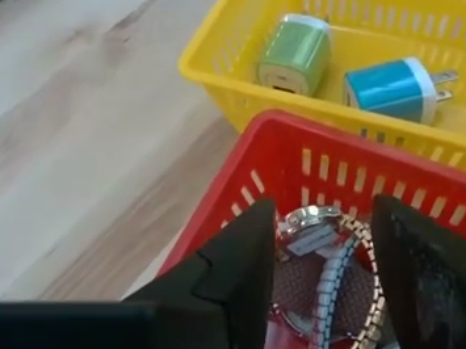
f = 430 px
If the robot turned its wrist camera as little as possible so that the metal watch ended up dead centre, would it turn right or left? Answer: Right.
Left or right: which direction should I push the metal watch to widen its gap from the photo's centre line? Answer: Right.
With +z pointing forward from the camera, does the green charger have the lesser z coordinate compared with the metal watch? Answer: No.
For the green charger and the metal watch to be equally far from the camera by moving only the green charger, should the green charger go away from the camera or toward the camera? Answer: Toward the camera.
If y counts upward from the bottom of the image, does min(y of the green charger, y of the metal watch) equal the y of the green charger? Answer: No.
